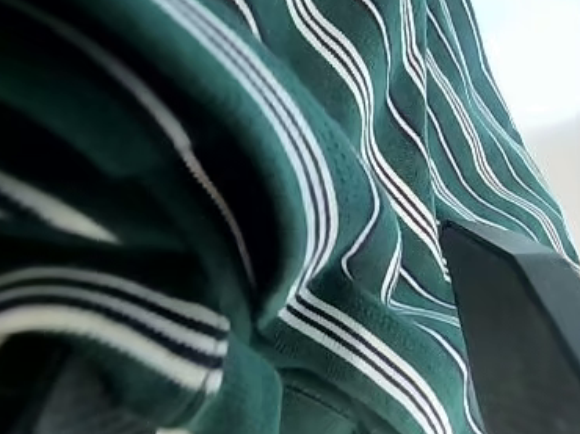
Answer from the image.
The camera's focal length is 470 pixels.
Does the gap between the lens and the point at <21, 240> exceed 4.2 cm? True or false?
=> true
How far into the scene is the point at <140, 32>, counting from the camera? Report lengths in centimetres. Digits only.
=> 7.2
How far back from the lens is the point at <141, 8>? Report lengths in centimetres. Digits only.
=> 7.2
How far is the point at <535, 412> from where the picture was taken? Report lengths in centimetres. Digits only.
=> 6.9
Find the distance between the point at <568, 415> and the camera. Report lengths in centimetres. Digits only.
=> 6.3
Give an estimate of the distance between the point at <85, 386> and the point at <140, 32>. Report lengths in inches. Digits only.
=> 2.0
